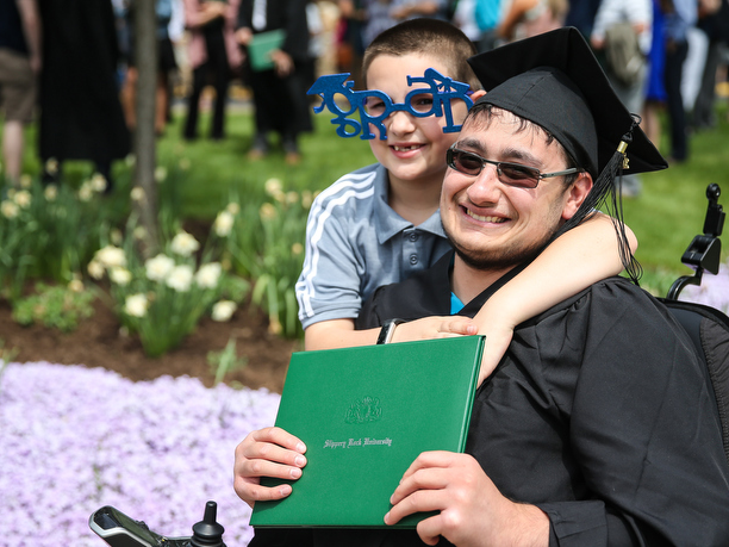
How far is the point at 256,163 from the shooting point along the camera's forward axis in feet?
24.9

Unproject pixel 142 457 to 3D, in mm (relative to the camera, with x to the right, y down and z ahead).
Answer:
(-864, 714, 3069)

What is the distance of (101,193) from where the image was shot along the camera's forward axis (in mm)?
6079

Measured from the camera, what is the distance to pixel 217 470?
9.92 feet

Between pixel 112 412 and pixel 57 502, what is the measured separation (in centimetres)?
67

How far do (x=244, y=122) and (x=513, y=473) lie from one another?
1014 cm

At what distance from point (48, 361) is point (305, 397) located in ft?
10.0

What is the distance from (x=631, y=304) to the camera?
1.47 meters

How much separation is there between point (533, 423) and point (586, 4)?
666cm

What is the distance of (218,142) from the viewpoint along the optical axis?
29.0 ft

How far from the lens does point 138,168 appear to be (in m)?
4.76

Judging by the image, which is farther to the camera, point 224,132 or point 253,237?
point 224,132

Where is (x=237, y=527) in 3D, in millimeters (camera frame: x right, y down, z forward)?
(-434, 870, 2690)

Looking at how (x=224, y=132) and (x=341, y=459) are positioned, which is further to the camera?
(x=224, y=132)

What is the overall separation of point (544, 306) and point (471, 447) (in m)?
0.32

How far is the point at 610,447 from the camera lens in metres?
1.35

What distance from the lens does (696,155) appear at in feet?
29.4

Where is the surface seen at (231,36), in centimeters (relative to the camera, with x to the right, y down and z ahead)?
(-143, -255, 844)

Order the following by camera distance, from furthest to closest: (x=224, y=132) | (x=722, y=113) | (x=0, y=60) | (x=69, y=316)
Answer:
(x=722, y=113) → (x=224, y=132) → (x=0, y=60) → (x=69, y=316)

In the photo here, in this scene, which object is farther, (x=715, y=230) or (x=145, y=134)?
(x=145, y=134)

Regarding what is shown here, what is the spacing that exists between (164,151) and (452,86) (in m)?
6.69

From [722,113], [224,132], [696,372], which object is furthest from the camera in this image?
[722,113]

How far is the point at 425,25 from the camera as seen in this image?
2173mm
